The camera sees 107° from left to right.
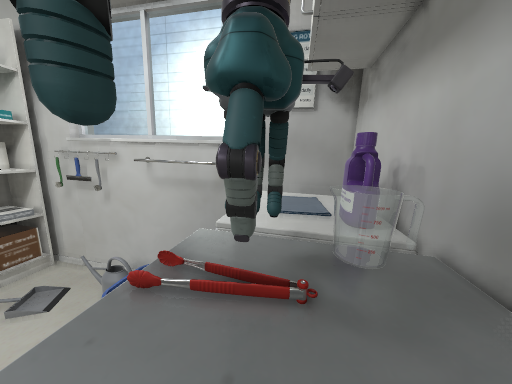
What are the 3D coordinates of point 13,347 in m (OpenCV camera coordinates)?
(-1.302, 0.835, 1.022)

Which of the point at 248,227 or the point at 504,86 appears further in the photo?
the point at 504,86

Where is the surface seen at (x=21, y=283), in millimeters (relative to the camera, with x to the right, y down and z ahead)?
(-1857, 725, 1507)

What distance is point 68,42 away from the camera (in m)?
0.07

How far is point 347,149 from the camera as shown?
44.52 inches

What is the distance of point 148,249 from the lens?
1.58 meters

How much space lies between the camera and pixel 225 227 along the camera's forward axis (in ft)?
1.94

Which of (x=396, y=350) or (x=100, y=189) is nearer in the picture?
(x=396, y=350)

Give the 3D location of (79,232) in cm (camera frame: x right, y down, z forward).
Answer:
(-159.4, 36.6, 171.9)

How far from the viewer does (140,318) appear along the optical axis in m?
0.24

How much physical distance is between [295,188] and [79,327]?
3.705ft

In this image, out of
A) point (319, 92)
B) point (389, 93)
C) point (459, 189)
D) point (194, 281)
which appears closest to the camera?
point (194, 281)

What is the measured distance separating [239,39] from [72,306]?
75.39 inches

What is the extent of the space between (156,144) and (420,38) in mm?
1476

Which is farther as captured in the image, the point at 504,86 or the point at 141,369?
the point at 504,86

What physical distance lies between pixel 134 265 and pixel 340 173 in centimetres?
180.3

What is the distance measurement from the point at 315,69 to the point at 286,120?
2.924ft

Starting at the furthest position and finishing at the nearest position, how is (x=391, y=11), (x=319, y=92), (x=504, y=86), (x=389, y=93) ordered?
(x=319, y=92) > (x=389, y=93) > (x=391, y=11) > (x=504, y=86)

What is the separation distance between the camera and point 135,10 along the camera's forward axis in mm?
1332

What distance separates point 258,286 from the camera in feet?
0.88

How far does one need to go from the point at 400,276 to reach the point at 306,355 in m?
0.25

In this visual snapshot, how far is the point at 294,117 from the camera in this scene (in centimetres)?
116.4

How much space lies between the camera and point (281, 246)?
44.2 centimetres
